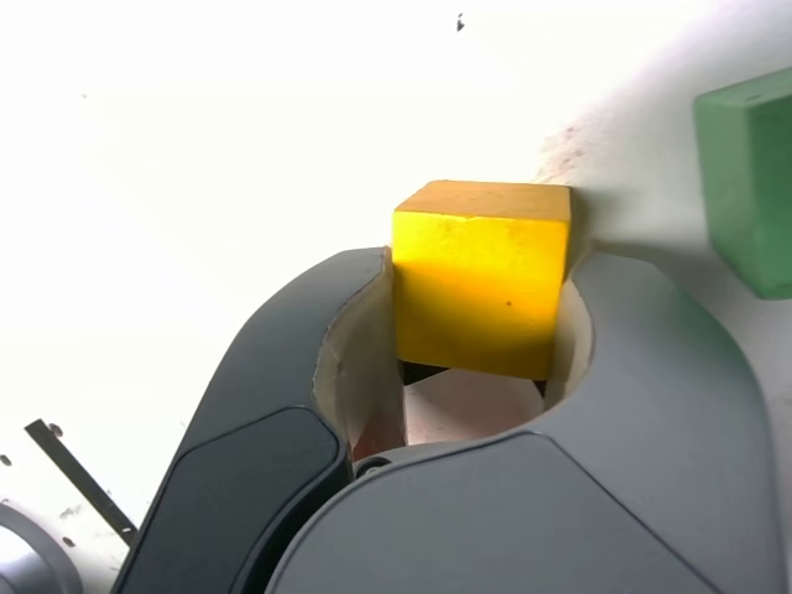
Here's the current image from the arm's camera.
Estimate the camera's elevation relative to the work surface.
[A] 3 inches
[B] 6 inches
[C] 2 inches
B
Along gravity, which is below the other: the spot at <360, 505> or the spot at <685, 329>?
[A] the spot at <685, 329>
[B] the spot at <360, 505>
A
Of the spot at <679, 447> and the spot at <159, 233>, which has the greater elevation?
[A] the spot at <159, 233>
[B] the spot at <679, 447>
B
